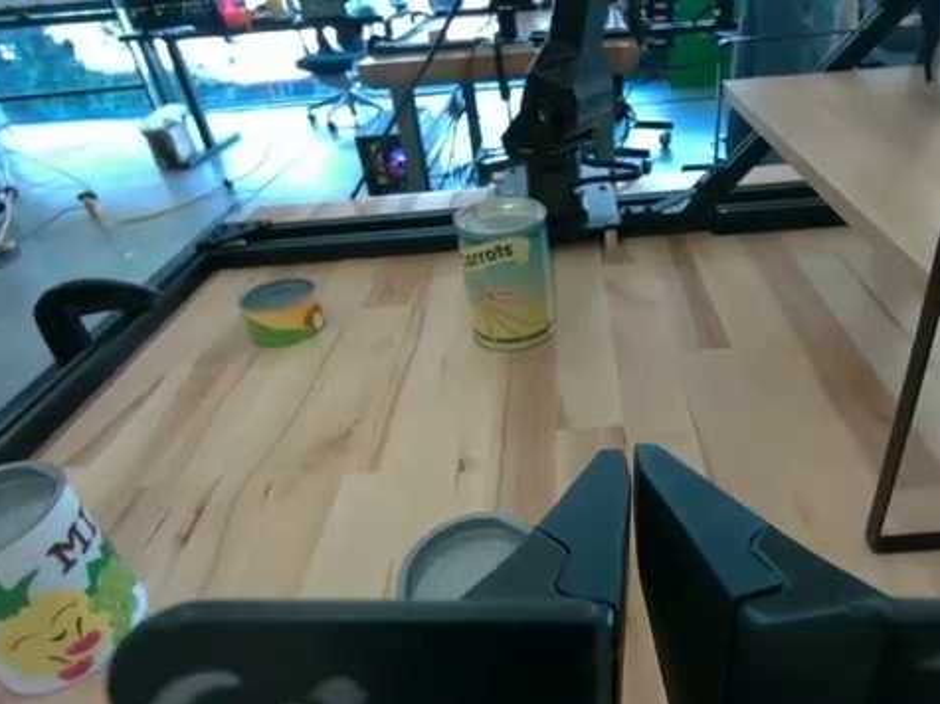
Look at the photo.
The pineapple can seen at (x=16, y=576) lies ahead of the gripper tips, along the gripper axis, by 11.4 centimetres.
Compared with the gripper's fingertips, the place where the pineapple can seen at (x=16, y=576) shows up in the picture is lower.
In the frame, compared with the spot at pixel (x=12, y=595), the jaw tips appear higher.
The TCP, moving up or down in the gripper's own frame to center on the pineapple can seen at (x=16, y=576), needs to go 11.4 centimetres down.
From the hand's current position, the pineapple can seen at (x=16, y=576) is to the left.
